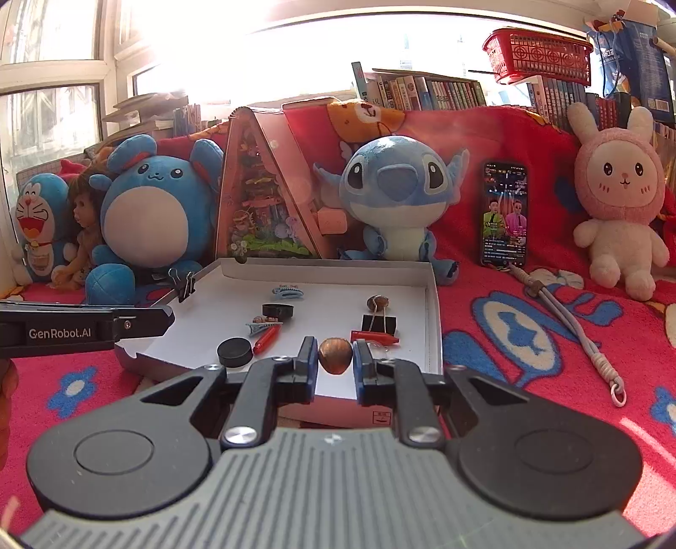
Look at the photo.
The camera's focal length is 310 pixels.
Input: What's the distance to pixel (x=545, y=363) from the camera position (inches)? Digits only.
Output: 9.2
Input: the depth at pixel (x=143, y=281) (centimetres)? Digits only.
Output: 45.0
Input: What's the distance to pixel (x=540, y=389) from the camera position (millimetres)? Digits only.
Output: 210
